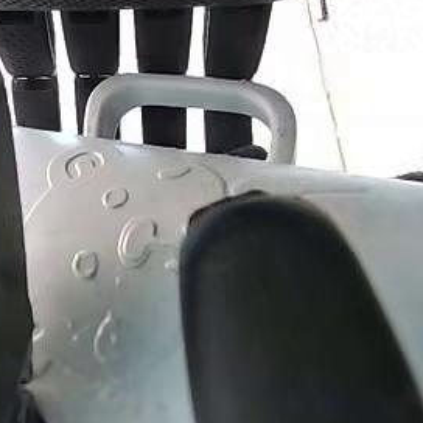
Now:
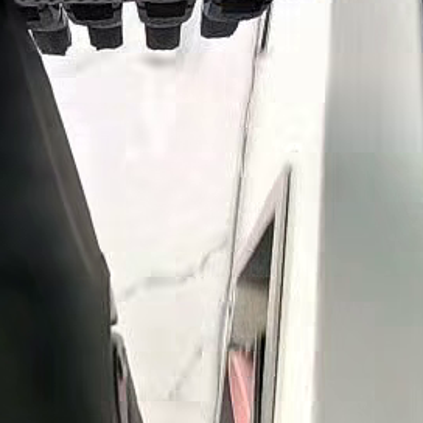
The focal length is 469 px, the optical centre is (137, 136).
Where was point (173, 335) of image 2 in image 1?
hidden
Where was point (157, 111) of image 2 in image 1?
hidden
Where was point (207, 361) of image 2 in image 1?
hidden
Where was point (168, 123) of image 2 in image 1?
hidden
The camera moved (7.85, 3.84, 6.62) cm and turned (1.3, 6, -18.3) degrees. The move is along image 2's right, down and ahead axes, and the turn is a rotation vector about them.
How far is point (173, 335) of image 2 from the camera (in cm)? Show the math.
In image 1: hidden, so can't triangulate
Estimated depth ≈ 67.0 cm
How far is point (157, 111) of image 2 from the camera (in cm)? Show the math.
In image 1: hidden, so can't triangulate
Estimated depth ≈ 84.1 cm
